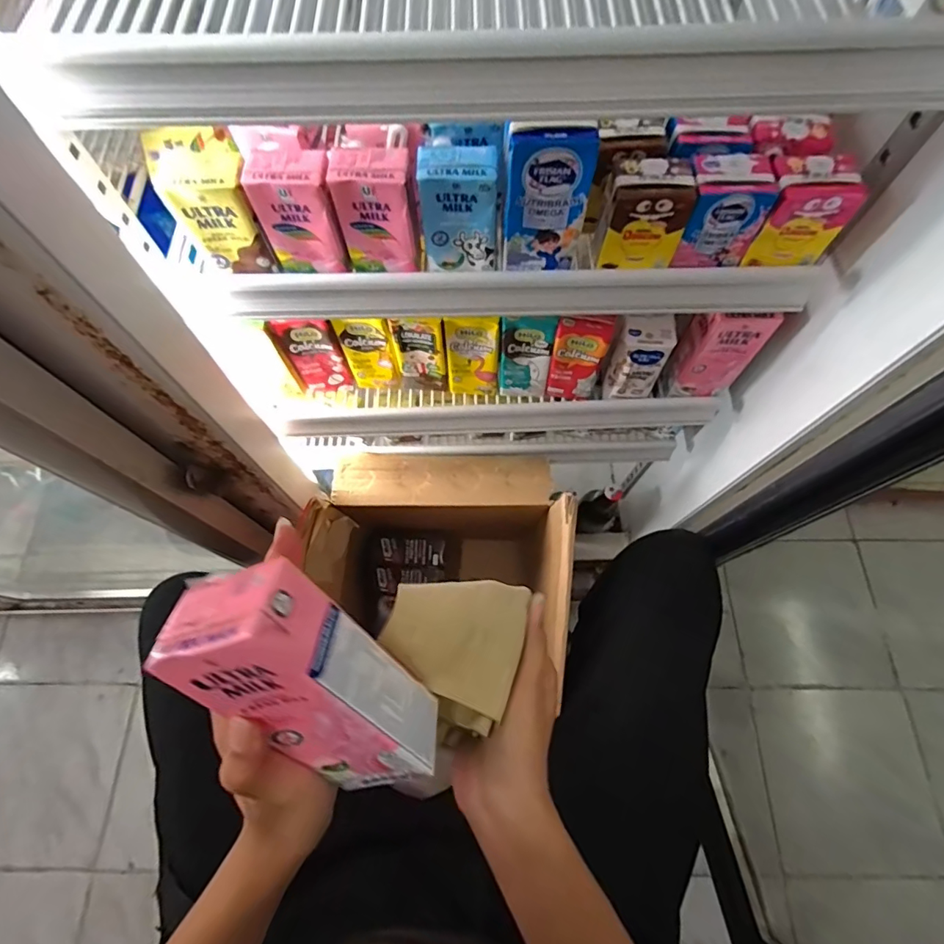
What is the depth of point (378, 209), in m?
0.33
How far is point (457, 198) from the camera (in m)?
0.33
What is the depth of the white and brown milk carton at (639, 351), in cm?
49.5
